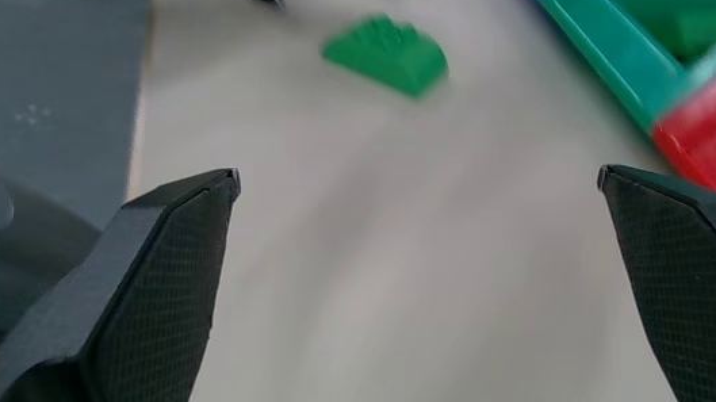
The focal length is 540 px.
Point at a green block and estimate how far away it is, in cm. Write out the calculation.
Position in the image: (385, 50)
Opposite edges: (345, 32), (445, 75)
Apparent span = sqrt((445 - 345)**2 + (75 - 32)**2) = 109 px
Real span ~ 5.6 cm
Distance = focal length * real span / apparent span = 540 * 5.6 / 109 = 27.7 cm
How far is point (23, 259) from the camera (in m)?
0.355
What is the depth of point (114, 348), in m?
0.058
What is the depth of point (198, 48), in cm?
28.5
